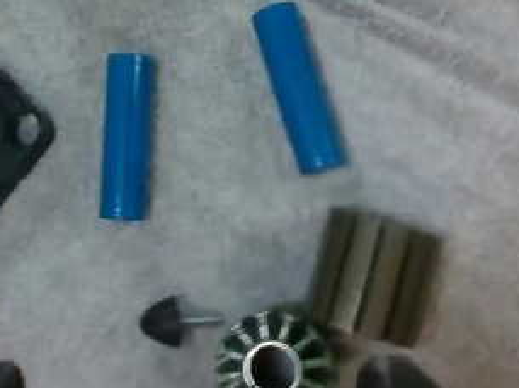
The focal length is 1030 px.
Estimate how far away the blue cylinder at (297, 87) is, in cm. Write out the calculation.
Real size ~ 6.5 cm
Edge pixels: (272, 6), (324, 170)
Apparent size = sqrt((324 - 272)**2 + (170 - 6)**2) = 172 px
Distance from the camera = focal length * real size / apparent size = 1030 * 6.5 / 172 = 38.9 cm
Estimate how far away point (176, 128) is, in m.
0.408
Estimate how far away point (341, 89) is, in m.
0.394
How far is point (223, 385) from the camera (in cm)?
35.9
